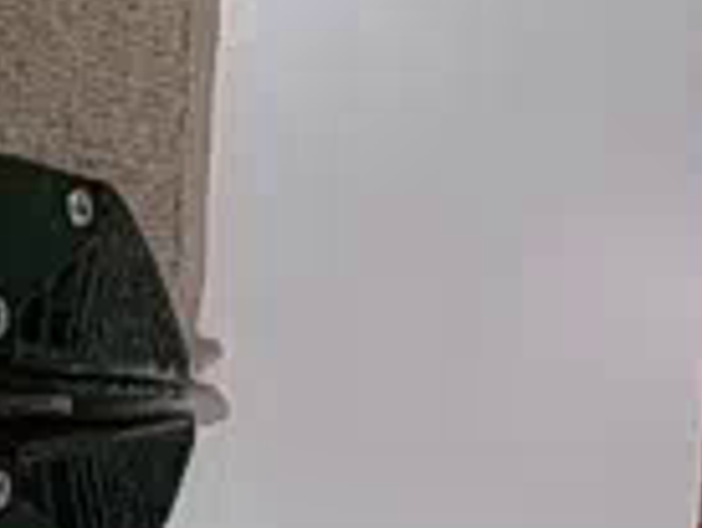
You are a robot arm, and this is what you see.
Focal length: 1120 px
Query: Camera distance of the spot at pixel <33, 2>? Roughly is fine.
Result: 0.21 m, roughly.
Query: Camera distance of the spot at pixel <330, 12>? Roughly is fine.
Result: 0.26 m, roughly.
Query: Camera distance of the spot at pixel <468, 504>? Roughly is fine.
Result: 0.29 m, roughly.
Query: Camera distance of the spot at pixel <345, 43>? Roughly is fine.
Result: 0.27 m, roughly.
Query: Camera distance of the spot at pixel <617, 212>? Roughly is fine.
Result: 0.36 m, roughly.
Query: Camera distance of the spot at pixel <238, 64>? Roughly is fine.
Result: 0.24 m, roughly.
